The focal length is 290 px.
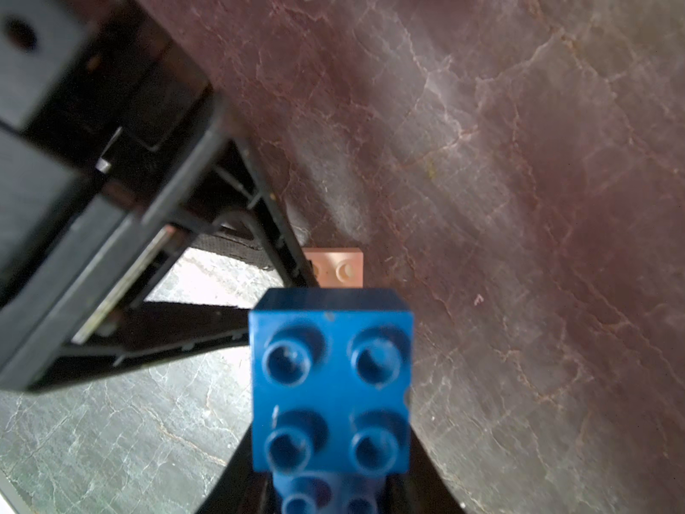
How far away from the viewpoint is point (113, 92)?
51 millimetres

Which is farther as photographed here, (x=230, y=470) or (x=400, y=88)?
(x=400, y=88)

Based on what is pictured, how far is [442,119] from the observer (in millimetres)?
145

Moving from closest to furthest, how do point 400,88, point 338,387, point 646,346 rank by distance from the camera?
point 338,387 < point 400,88 < point 646,346

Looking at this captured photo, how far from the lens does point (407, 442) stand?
0.202ft

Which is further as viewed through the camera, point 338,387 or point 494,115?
point 494,115

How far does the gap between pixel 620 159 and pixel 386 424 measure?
174 millimetres

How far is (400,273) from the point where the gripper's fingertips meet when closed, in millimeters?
80

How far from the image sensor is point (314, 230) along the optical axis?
149 millimetres

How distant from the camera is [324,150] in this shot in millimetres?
144

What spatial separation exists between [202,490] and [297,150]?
0.617ft

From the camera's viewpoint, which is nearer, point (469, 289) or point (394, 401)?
point (394, 401)

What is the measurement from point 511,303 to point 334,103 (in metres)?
0.133

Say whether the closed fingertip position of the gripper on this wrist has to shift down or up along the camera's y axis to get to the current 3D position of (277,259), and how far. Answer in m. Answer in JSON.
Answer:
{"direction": "up", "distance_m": 0.048}

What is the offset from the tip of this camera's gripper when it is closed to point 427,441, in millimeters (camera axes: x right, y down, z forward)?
(53, 47, 71)

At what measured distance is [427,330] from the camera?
0.520ft

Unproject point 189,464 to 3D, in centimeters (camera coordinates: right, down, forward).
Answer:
(-8.9, 11.2, 16.3)

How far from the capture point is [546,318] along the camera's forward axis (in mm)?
161

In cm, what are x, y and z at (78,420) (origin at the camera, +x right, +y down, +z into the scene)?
(-15.2, 8.8, 15.7)

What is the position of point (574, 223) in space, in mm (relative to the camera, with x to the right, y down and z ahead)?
(117, -16, 155)

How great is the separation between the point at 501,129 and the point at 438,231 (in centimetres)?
5.4

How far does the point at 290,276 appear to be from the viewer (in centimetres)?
8.4

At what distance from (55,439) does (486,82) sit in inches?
11.63

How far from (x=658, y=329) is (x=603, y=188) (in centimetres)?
7.7

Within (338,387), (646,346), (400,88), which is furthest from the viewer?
(646,346)

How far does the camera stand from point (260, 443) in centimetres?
6.1

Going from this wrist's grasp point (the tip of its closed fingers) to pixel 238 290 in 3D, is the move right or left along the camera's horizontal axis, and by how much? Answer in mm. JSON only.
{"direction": "left", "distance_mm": 50}
